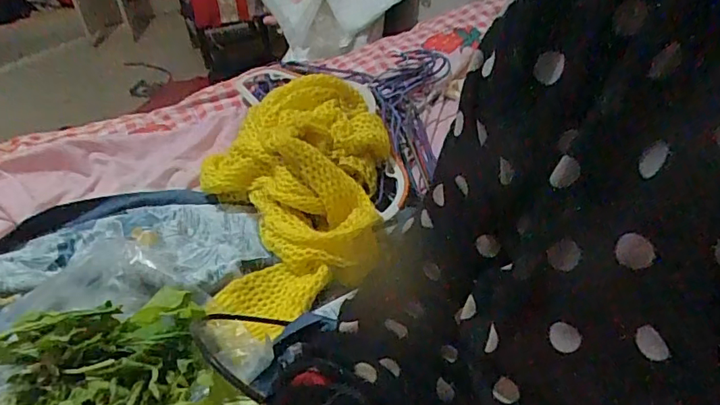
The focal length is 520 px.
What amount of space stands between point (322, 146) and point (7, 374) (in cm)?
37.4

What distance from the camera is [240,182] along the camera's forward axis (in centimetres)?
61.1

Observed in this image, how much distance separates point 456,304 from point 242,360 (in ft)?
0.71

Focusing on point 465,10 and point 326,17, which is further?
point 326,17

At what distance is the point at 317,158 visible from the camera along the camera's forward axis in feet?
1.91

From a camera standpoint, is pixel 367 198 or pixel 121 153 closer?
pixel 367 198

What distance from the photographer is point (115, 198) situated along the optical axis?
0.67 meters

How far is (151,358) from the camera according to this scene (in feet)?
1.35

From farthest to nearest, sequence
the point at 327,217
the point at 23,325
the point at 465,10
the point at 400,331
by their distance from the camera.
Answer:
1. the point at 465,10
2. the point at 327,217
3. the point at 23,325
4. the point at 400,331

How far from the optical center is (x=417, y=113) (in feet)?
2.53

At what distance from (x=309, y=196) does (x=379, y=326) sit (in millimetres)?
298

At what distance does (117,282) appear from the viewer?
19.69 inches

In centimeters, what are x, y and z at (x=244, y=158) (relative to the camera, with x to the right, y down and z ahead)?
(-13.7, -5.2, 61.7)

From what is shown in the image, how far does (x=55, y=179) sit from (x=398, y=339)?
2.068 feet

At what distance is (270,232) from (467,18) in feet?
2.29

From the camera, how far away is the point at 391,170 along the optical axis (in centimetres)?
64.6

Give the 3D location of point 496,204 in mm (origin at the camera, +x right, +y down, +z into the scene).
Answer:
(63, 1, 241)

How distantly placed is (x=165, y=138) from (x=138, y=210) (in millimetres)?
196

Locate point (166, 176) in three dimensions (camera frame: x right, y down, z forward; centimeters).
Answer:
(-26.1, -3.5, 70.0)

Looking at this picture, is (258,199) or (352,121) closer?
(258,199)

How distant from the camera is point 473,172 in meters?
0.25

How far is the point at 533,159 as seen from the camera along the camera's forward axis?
214 millimetres

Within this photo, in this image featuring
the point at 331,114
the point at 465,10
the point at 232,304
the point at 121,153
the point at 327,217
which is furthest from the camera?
the point at 465,10
